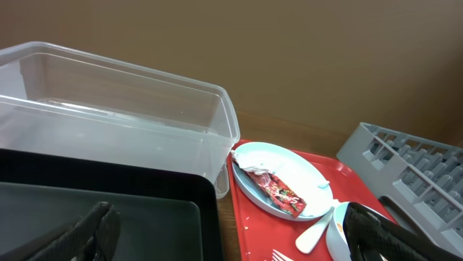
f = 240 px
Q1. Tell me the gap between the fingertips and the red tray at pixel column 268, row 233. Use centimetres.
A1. 25 cm.

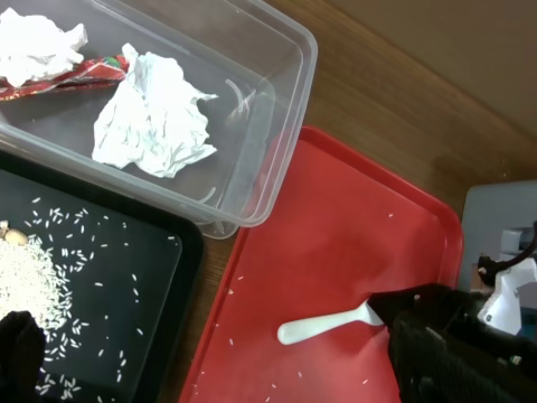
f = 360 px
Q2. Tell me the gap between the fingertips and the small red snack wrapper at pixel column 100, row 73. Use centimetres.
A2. 29 cm.

